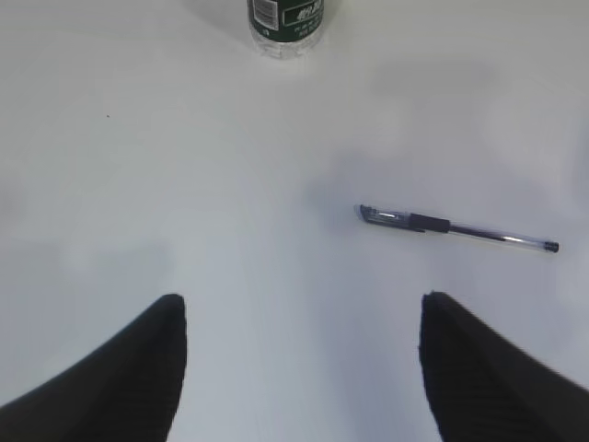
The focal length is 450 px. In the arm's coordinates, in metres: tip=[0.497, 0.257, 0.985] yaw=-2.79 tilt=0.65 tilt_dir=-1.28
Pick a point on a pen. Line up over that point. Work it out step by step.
Pen: at (399, 220)
Going straight down, the gripper lands at: (286, 331)
Gap right in the picture ≈ 0.084 m
Gap up in the picture ≈ 0.082 m
Picture right, in the arm's axes = (cos(yaw), sin(yaw)) = (cos(-2.79), sin(-2.79)) = (-0.939, -0.344)
Picture up, in the arm's axes = (-sin(yaw), cos(yaw)) = (0.344, -0.939)
Move = gap right · picture right + gap up · picture up = 0.084 · (-0.939, -0.344) + 0.082 · (0.344, -0.939) = (-0.051, -0.106) m
Goal = tip + move = (0.497, 0.257) + (-0.051, -0.106) = (0.446, 0.151) m
Length of the move = √((-0.051)² + (-0.106)²) = 0.118 m
Already lined up (within 0.02 m)? 0.118 ≥ 0.02, so no
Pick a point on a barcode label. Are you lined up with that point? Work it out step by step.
Barcode label: at (267, 18)
Going straight down, the gripper lands at: (286, 331)
Gap right in the picture ≈ -0.018 m
Gap up in the picture ≈ 0.221 m
Picture right, in the arm's axes = (cos(yaw), sin(yaw)) = (cos(-2.79), sin(-2.79)) = (-0.939, -0.344)
Picture up, in the arm's axes = (-sin(yaw), cos(yaw)) = (0.344, -0.939)
Move = gap right · picture right + gap up · picture up = -0.018 · (-0.939, -0.344) + 0.221 · (0.344, -0.939) = (0.093, -0.201) m
Goal = tip + move = (0.497, 0.257) + (0.093, -0.201) = (0.590, 0.056) m
Length of the move = √(0.093² + (-0.201)²) = 0.221 m
Lined up (within 0.02 m)? 0.221 ≥ 0.02, so no
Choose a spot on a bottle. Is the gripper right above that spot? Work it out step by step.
Bottle: at (285, 27)
Going straight down, the gripper lands at: (286, 331)
Gap right in the picture ≈ -0.005 m
Gap up in the picture ≈ 0.219 m
Picture right, in the arm's axes = (cos(yaw), sin(yaw)) = (cos(-2.79), sin(-2.79)) = (-0.939, -0.344)
Picture up, in the arm's axes = (-sin(yaw), cos(yaw)) = (0.344, -0.939)
Move = gap right · picture right + gap up · picture up = -0.005 · (-0.939, -0.344) + 0.219 · (0.344, -0.939) = (0.080, -0.204) m
Goal = tip + move = (0.497, 0.257) + (0.080, -0.204) = (0.577, 0.053) m
Length of the move = √(0.080² + (-0.204)²) = 0.219 m
Lined up (within 0.02 m)? 0.219 ≥ 0.02, so no
